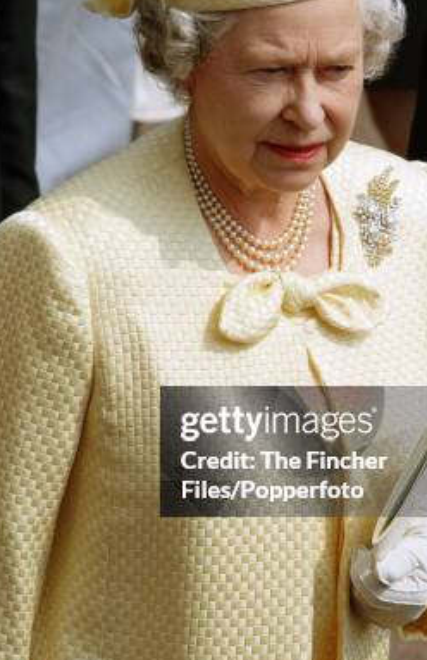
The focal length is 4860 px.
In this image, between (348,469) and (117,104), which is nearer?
(348,469)

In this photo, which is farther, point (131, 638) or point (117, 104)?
point (117, 104)

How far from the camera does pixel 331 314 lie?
647 centimetres

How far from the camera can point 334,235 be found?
6.70 metres

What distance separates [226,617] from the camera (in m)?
6.31

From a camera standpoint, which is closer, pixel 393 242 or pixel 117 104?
pixel 393 242

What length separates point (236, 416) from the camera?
6.36m

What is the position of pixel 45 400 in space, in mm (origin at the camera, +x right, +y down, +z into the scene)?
(-213, 89, 6171)

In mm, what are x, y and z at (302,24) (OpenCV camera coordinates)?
(113, -389, 6198)

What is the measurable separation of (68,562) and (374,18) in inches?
33.0

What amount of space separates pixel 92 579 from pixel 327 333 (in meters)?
0.47

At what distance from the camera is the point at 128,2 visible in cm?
646

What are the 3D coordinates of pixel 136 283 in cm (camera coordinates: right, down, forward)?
(-10, -6, 628)

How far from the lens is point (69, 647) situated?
640 centimetres

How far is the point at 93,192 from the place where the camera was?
21.1 ft

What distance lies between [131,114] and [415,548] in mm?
3620

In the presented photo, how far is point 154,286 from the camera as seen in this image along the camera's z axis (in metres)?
6.30

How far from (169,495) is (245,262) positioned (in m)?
0.40

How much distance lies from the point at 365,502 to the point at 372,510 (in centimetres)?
2

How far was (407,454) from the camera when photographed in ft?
21.7

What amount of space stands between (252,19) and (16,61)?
222 centimetres
